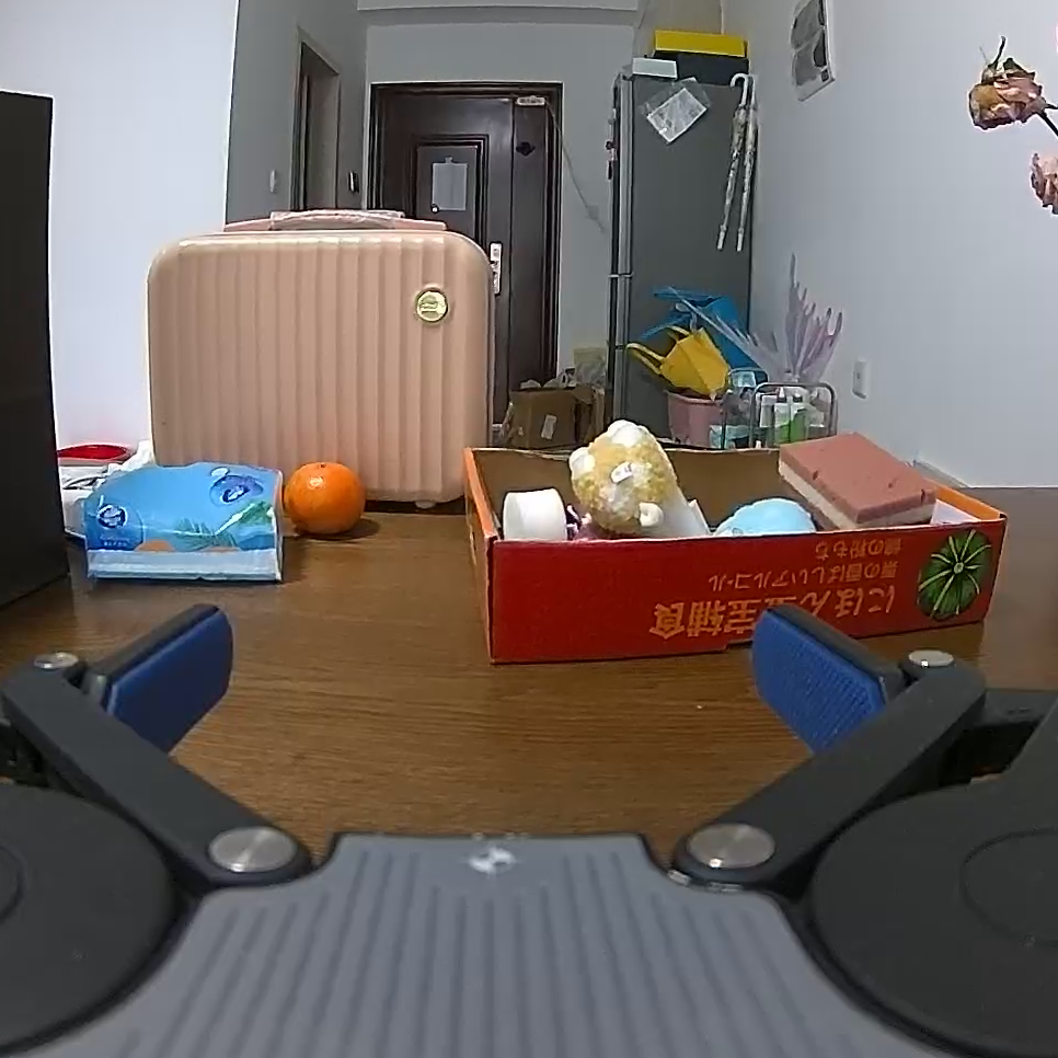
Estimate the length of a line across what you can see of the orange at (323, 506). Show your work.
Physical size ≈ 5.8 cm
Opposite edges: (323, 462), (323, 537)
Size in pixels = 537 - 462 = 75 px
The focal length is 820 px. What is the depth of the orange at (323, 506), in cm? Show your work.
Depth = focal length * physical size / size in pixels = 820 * 5.8 / 75 = 63.4 cm
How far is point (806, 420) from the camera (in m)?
2.15
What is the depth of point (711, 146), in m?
3.10
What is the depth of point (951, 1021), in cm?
3.6
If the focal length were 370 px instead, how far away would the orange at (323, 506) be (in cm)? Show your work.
Depth = focal length * physical size / size in pixels = 370 * 5.8 / 75 = 28.6 cm
